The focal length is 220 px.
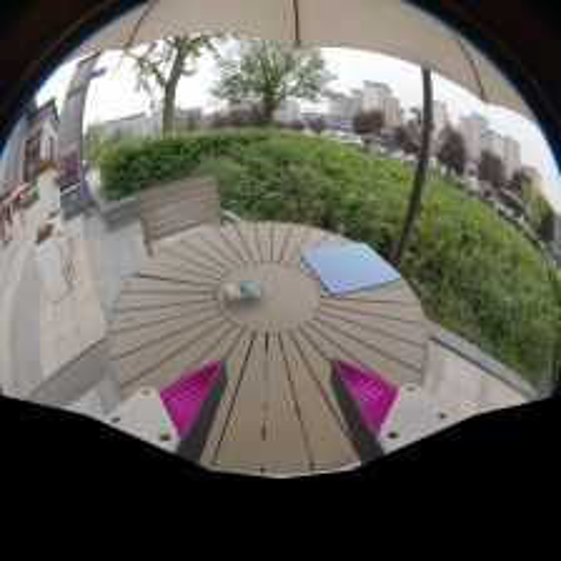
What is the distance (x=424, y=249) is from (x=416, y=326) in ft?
4.442

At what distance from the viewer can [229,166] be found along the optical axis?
7.729ft

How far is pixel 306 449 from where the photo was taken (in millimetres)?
246

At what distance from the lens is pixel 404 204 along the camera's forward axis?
1466 millimetres

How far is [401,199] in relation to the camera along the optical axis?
1523 mm

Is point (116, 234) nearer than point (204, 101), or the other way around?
point (116, 234)

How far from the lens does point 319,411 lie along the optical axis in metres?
0.298

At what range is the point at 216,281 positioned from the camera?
534 mm

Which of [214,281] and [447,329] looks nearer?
[214,281]

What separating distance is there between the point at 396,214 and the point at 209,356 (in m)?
1.658

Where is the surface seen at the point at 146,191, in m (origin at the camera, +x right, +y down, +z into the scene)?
(-0.707, -0.464, 0.924)

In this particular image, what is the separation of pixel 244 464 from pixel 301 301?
36.3 centimetres

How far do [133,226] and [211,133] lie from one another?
2.090m

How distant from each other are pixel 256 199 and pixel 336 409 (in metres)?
2.509

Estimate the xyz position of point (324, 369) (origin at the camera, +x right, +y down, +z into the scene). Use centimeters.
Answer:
(7.8, 16.0, 36.4)

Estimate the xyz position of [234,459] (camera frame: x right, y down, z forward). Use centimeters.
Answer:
(-6.7, 25.6, 22.5)

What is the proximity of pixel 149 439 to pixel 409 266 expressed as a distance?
1835mm

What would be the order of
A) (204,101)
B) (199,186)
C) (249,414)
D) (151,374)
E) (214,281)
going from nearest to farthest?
(249,414) < (151,374) < (214,281) < (199,186) < (204,101)

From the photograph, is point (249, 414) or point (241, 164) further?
point (241, 164)

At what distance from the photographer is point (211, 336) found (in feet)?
1.323

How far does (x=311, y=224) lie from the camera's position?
2.066 metres

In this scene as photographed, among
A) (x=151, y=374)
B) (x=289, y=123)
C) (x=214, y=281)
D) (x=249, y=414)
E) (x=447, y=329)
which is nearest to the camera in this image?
(x=249, y=414)

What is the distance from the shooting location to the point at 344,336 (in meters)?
0.424
